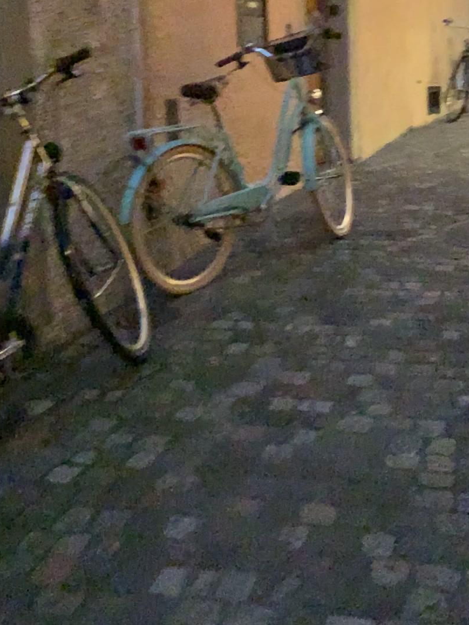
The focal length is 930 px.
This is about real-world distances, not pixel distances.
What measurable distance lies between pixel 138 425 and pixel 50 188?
84 centimetres

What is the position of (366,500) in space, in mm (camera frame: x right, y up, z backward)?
(327, -460, -2344)

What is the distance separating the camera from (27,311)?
3379mm

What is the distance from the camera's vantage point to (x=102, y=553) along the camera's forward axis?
223 cm

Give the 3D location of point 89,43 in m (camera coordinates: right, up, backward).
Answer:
(-0.58, 1.07, -3.64)

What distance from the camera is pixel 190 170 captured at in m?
4.09

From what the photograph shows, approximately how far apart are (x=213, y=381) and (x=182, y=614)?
1.17 m

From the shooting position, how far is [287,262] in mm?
4375

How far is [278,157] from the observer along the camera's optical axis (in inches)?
173

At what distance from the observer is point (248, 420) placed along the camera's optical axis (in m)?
2.80

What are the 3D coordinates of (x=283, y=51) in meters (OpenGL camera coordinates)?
(0.25, 1.35, -4.73)

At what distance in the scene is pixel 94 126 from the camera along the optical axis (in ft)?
12.2

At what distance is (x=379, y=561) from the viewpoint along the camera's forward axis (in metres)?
2.10

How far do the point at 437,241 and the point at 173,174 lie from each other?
137 centimetres

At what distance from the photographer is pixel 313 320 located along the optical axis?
11.7 feet
